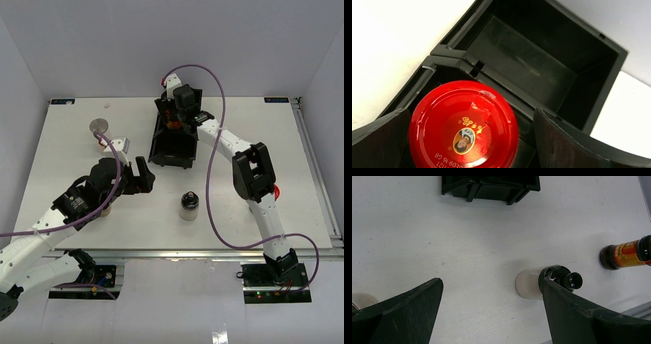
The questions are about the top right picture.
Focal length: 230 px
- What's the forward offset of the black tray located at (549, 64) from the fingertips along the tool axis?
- 14.5 centimetres
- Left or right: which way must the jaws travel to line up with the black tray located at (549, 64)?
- Right
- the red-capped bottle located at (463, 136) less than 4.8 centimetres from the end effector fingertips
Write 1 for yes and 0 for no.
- 1
